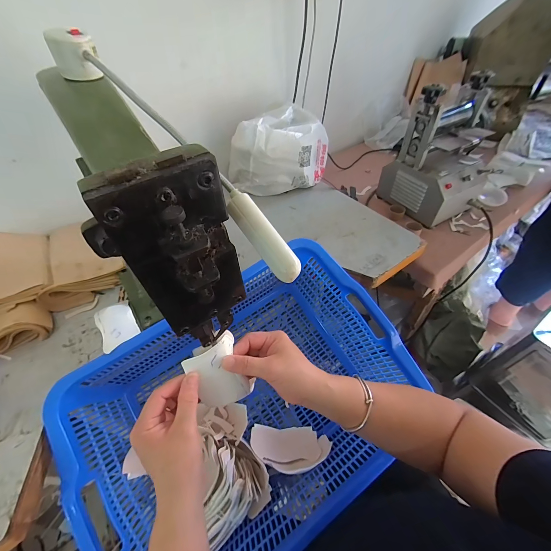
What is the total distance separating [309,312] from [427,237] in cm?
36.8

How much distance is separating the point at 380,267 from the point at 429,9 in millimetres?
1009

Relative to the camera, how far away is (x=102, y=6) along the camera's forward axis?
1.636 feet

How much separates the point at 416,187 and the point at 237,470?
0.750 meters

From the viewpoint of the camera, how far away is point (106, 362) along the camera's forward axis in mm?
423

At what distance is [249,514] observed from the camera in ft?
1.512

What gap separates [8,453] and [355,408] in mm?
480

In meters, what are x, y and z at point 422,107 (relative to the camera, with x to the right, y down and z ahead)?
(0.333, -0.379, 0.588)

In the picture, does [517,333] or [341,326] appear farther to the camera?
[517,333]

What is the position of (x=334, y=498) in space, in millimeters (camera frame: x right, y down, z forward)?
(91, 345, 401)

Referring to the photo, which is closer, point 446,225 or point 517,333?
point 446,225

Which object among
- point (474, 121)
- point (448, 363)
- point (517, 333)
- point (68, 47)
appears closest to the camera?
point (68, 47)

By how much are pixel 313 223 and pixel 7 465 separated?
67.3 cm

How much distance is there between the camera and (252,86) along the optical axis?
0.709 meters

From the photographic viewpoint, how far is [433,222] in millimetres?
686

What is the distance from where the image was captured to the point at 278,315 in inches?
24.38

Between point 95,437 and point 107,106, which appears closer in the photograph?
point 107,106

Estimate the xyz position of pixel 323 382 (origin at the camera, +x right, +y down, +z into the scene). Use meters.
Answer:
(0.055, 0.124, 0.300)

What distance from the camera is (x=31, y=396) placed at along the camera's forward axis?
414mm

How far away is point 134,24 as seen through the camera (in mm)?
531

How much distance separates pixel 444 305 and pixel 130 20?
3.640 feet

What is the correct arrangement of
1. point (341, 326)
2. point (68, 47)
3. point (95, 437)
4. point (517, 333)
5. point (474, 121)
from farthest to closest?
point (517, 333)
point (474, 121)
point (341, 326)
point (95, 437)
point (68, 47)

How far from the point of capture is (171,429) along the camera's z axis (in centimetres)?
26.4
